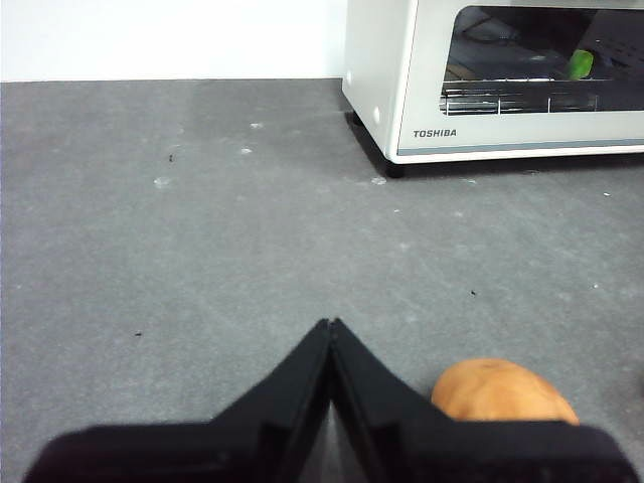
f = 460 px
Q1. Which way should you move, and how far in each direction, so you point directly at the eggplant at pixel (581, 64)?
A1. Right 8.8 inches, up 3.0 inches

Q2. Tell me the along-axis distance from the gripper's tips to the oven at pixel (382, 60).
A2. Approximately 13.5 inches

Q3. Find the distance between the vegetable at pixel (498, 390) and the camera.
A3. Approximately 7.3 inches

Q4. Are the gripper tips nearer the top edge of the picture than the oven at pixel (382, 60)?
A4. No

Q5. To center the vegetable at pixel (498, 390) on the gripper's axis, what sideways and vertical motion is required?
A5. Right 2.7 inches, down 2.0 inches

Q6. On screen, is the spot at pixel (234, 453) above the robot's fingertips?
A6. No

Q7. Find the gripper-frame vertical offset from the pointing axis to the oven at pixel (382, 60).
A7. Up 3.1 inches

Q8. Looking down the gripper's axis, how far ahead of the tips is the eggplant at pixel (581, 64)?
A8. Approximately 13.2 inches

